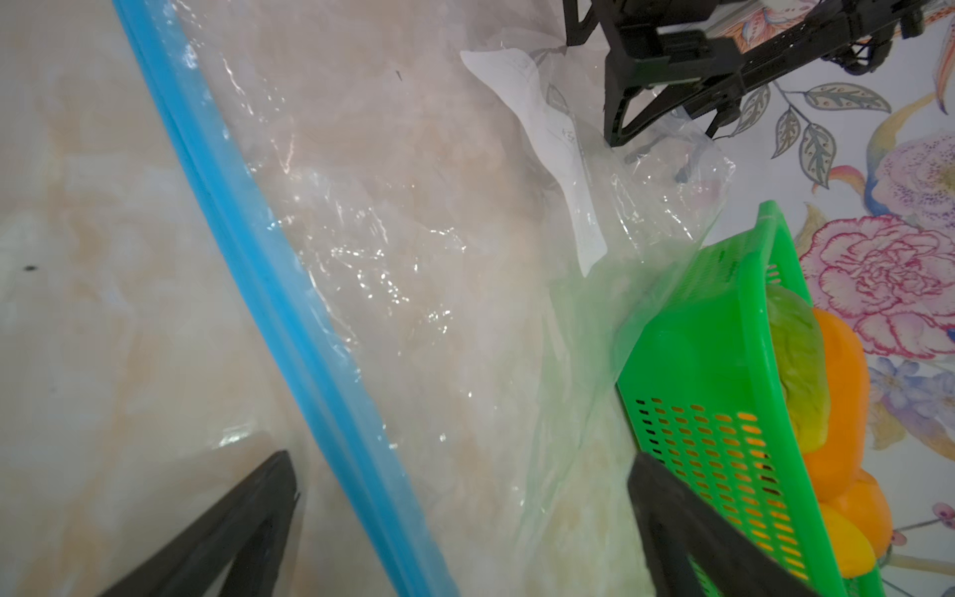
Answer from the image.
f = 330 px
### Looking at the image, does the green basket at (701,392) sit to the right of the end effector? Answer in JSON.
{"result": true}

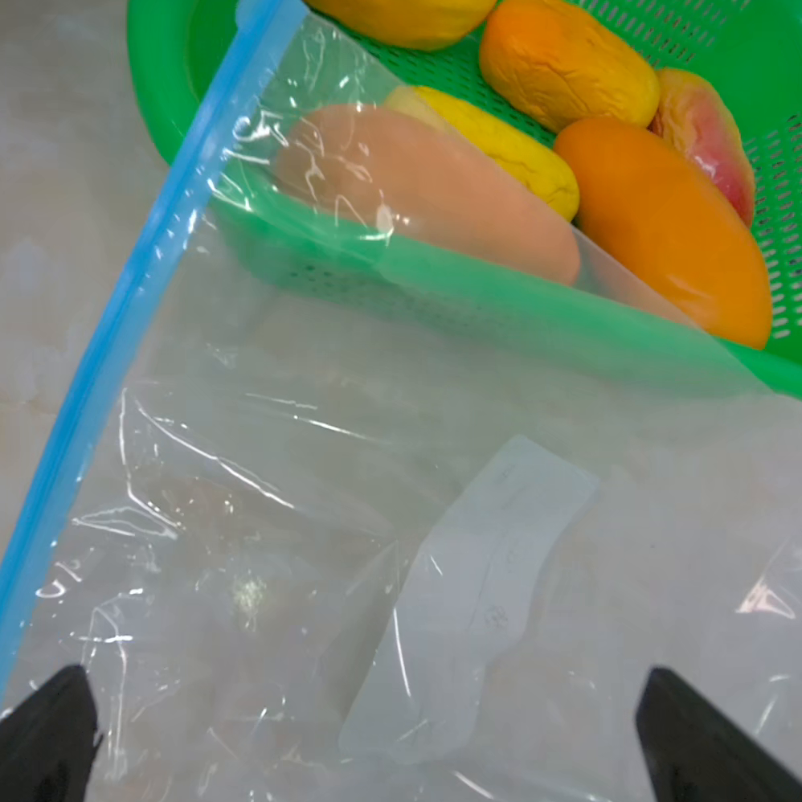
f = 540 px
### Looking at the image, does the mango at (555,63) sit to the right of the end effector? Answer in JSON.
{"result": true}

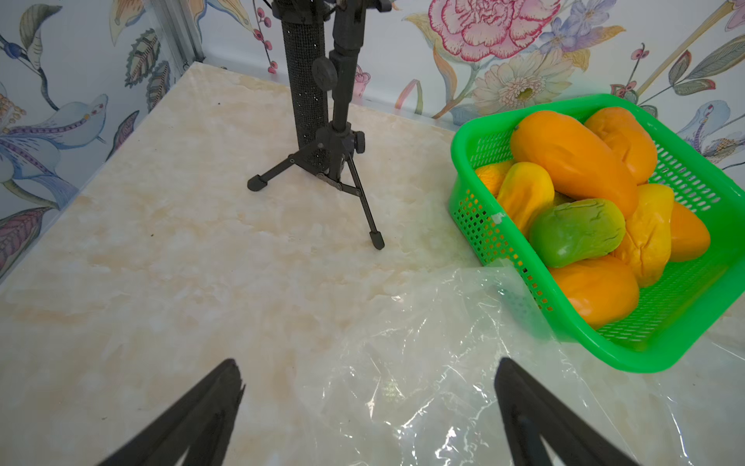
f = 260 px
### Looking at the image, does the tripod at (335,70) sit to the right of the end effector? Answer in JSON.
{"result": false}

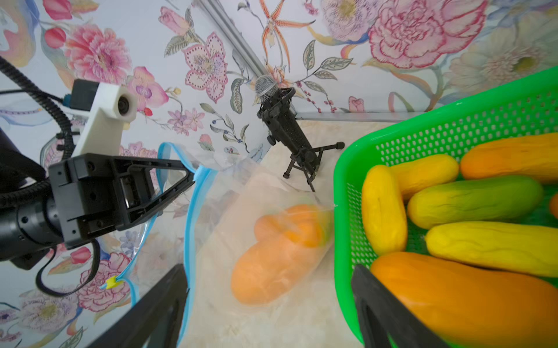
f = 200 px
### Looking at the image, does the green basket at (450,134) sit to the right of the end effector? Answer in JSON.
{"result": true}

